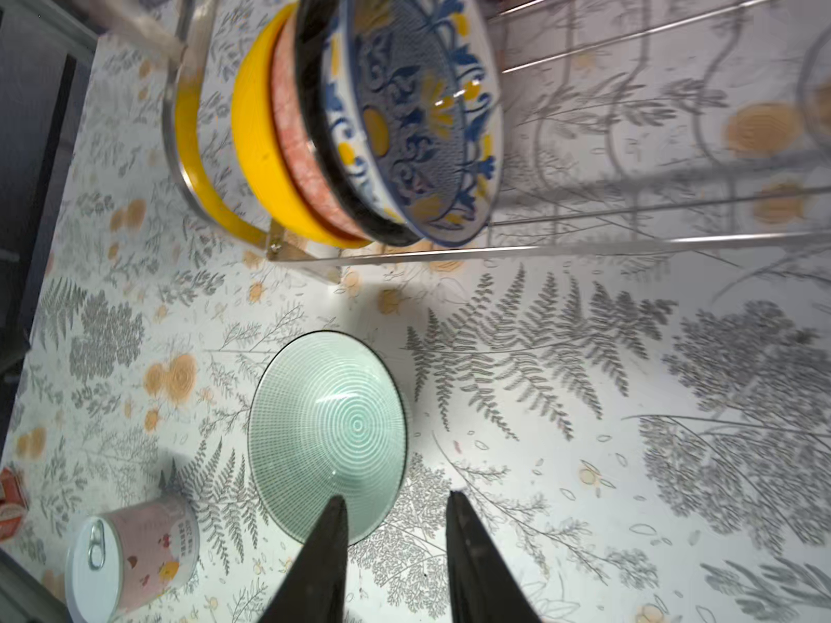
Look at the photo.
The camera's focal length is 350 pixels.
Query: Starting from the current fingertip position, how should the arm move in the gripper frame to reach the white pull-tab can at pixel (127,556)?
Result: left: 7.9 inches; down: 7.0 inches; forward: 3.7 inches
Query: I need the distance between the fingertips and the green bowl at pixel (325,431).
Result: 6.9 inches
